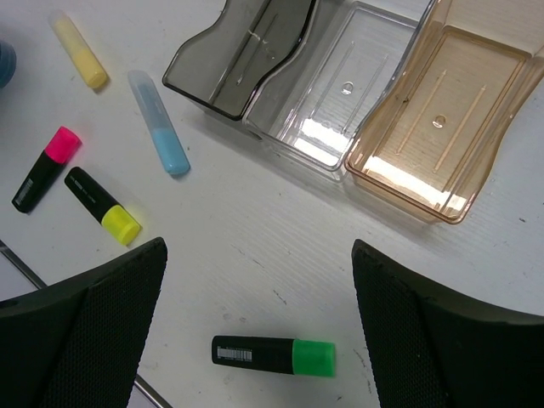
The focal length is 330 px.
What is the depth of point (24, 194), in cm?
36.1
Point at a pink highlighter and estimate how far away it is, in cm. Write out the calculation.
Pixel: (53, 159)
Edges: (17, 210), (72, 133)
Size in the image = √((72 − 17)² + (210 − 133)²) = 95 px
Physical size ≈ 10.7 cm
Distance = focal length × physical size / size in the image = 330 × 10.7 / 95 = 37.2 cm
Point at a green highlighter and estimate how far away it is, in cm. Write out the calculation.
Pixel: (286, 356)
Edges: (211, 350), (334, 360)
Size in the image = √((334 − 211)² + (360 − 350)²) = 123 px
Physical size ≈ 10.5 cm
Distance = focal length × physical size / size in the image = 330 × 10.5 / 123 = 28.2 cm
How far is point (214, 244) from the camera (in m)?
0.31
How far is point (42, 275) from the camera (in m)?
0.36
